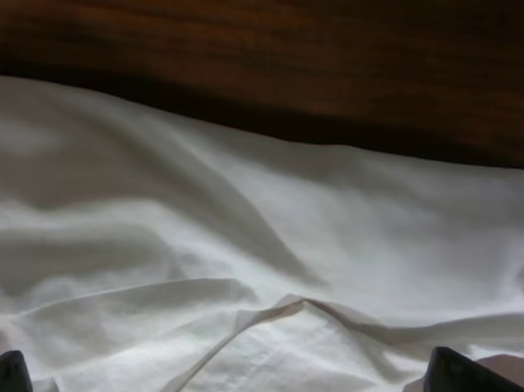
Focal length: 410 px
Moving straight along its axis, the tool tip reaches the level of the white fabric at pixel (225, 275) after 2.5 in.
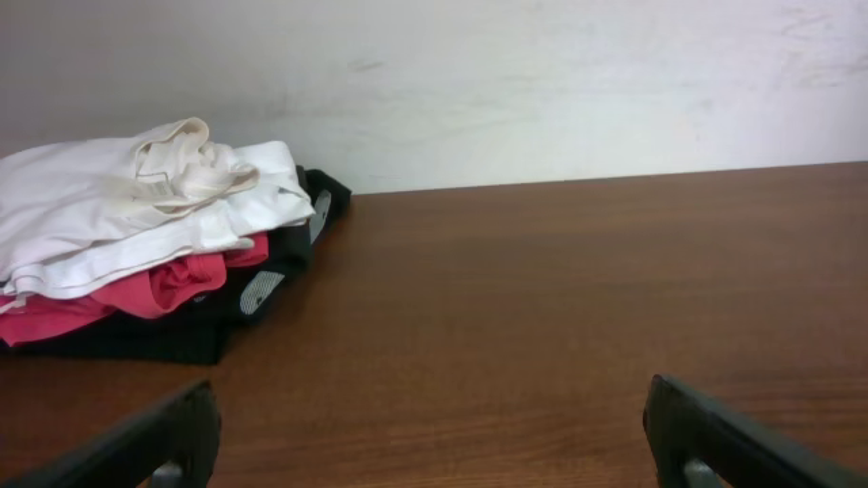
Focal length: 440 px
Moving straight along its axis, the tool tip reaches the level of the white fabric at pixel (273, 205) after 11.5 in.
